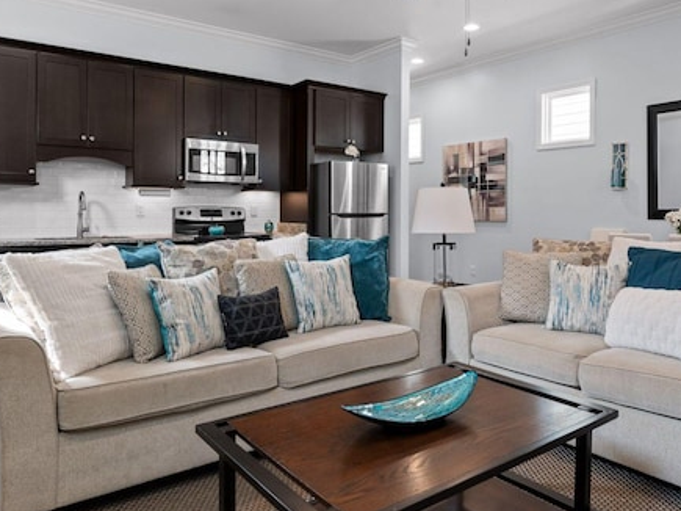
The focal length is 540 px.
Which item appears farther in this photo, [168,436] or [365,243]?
[365,243]

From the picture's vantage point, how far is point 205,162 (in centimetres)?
505

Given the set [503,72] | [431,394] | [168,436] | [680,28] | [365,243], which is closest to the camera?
[431,394]

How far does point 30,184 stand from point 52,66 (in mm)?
962

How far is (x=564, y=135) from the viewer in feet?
18.3

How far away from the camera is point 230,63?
544 centimetres

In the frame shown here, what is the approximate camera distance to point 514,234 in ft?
19.9

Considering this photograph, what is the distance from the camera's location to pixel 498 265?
6.23 meters

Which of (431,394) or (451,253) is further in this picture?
(451,253)

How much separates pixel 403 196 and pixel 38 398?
4350 millimetres

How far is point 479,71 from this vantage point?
20.9 feet

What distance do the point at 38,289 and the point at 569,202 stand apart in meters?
4.89

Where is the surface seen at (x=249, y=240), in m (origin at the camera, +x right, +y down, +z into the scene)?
(-0.53, -0.09, 3.21)

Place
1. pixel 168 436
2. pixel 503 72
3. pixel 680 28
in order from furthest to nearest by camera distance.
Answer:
pixel 503 72
pixel 680 28
pixel 168 436

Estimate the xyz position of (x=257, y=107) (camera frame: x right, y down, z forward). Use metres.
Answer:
(-0.83, -1.50, 5.39)

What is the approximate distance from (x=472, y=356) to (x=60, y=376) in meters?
1.96

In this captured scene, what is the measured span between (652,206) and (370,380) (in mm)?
3522

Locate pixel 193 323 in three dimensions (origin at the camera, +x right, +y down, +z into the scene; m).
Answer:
(-0.64, 0.29, 2.42)

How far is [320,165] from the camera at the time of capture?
17.7 ft

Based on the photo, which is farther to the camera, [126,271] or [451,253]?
[451,253]

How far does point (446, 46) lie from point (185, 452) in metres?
5.00

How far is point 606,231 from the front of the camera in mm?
5001

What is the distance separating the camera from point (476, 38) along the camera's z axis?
5479 millimetres
